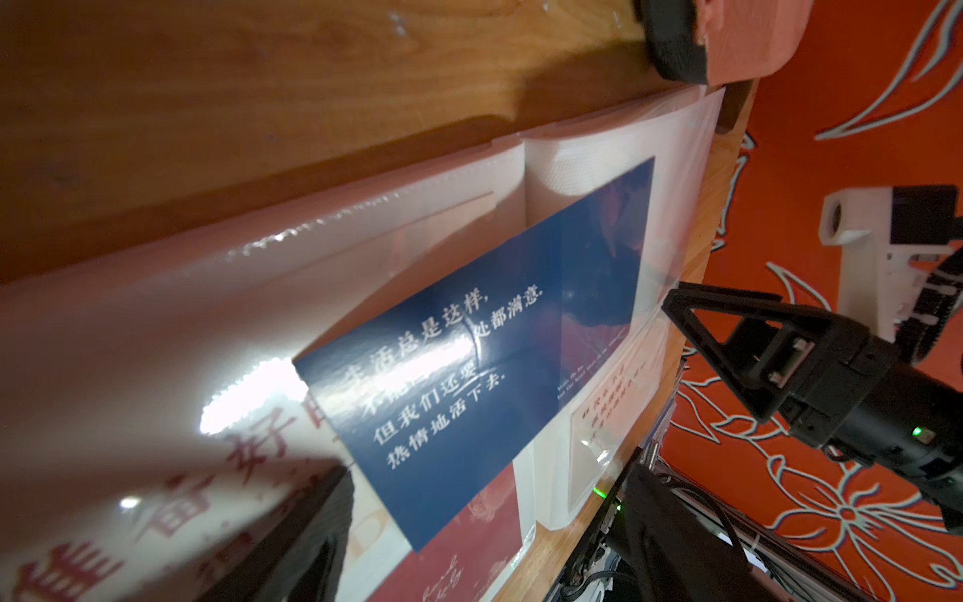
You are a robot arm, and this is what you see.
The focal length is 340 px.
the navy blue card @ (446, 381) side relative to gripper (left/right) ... left
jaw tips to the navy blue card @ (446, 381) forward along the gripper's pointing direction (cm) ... 2.1
